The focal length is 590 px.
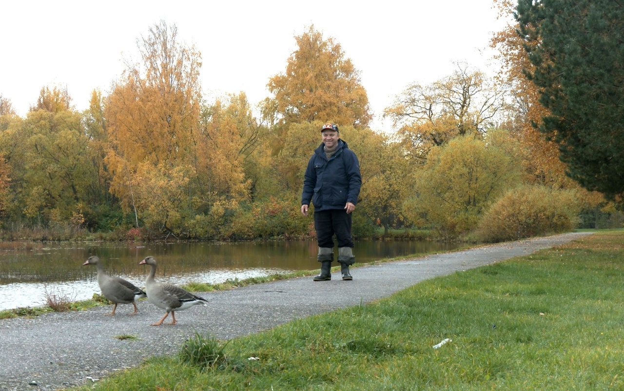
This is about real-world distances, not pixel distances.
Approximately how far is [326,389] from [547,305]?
4.77 m

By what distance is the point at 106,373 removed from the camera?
4469 mm

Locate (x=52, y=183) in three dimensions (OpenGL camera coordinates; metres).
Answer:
(-21.41, 1.03, -49.00)

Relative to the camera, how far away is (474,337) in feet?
19.3

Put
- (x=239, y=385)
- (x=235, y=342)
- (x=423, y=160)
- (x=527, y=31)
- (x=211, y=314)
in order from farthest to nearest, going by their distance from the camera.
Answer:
1. (x=423, y=160)
2. (x=527, y=31)
3. (x=211, y=314)
4. (x=235, y=342)
5. (x=239, y=385)

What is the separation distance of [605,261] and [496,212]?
20499 mm

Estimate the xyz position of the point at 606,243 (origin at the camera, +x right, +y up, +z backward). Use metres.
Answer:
(11.74, -1.92, -23.67)

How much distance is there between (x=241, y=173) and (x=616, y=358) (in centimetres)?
4189

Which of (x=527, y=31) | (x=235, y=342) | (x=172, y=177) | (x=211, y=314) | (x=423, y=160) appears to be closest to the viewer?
(x=235, y=342)

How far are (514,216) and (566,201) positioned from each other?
170 inches

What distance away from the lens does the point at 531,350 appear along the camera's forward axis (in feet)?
17.3

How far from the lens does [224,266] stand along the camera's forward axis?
22.9 metres

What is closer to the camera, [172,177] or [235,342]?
[235,342]

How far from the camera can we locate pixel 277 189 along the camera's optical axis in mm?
49000

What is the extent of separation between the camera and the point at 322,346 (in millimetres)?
5297

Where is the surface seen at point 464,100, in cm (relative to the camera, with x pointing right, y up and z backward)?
(1305, 814, -5066)

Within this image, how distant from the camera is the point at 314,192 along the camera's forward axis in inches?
412

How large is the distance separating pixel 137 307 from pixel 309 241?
3546cm

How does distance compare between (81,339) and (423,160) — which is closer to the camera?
(81,339)

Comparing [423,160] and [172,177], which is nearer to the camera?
[172,177]

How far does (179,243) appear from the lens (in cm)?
3919

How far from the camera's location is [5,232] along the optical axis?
40.5 meters

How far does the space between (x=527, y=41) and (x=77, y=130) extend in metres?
45.5
